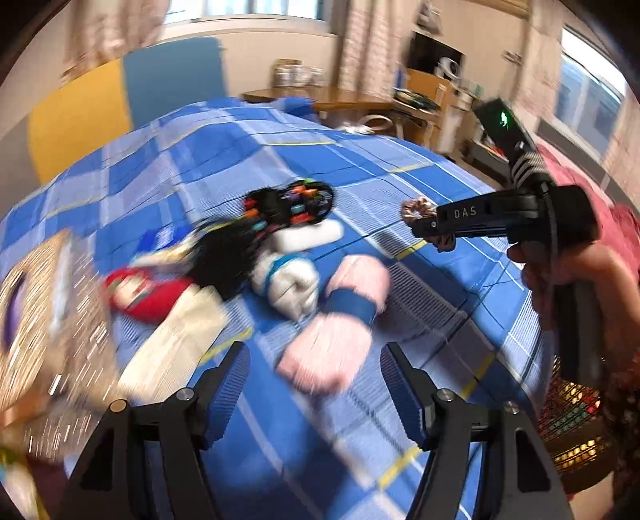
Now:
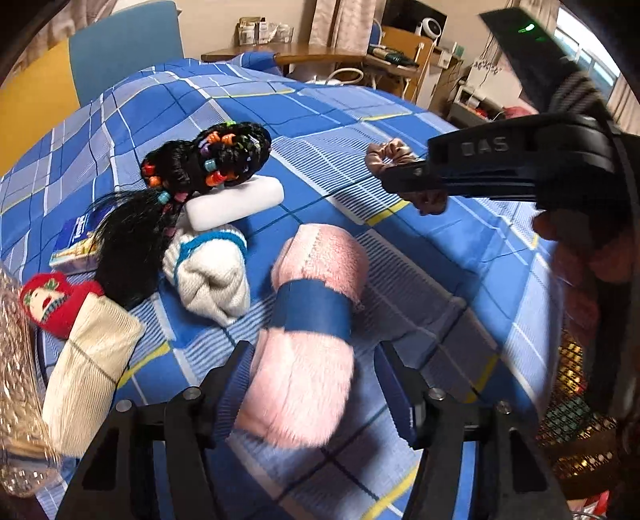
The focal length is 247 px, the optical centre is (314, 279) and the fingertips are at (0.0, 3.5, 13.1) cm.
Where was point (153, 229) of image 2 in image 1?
[246, 248]
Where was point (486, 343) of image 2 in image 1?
[484, 345]
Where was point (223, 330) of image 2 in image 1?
[294, 324]
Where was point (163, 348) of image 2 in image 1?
[246, 334]
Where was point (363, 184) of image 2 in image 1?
[393, 228]
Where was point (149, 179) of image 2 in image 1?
[247, 211]
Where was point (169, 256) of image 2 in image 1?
[260, 268]
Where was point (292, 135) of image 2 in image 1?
[336, 185]
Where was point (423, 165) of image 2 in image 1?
[436, 220]
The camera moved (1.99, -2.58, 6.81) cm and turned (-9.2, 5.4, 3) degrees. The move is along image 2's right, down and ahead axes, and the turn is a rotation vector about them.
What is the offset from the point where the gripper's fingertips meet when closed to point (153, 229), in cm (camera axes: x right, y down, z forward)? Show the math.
Same point in image 1: (246, 248)
Lens distortion: too large to triangulate
Depth by eye: about 12.3 cm
Right of the camera: about -9.7 cm
Down from the camera: about -3.0 cm
Offset = (right, down, depth) - fingertips = (-9.7, -3.0, 12.3) - (0.0, 3.5, 13.1) = (-9.7, -6.5, -0.8) cm
Between the fingers? no
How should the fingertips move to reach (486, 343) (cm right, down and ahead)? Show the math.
Same point in image 1: (484, 345)
Lens distortion: noticeable, but triangulation still works here
Without the rotation = (484, 345) rotated by (9.2, -5.4, -3) degrees = (450, 294)
Shift in y = 294 - 343 = -49 px
Pixels from centre = 294 - 279 = 15 px
Depth = (focal length * move down - pixels from centre * move ahead) / shift = (247 * (-2.58) - 15 * 6.81) / (-49) = (-637.26 - 102.15) / (-49) = -739.41 / (-49) = 15.1 cm
Right of the camera: about 13.2 cm
Down from the camera: about 4.9 cm
Offset = (right, down, depth) - fingertips = (13.2, 4.9, 15.1) - (0.0, 3.5, 13.1) = (13.2, 1.4, 2.0) cm
Between the fingers? no
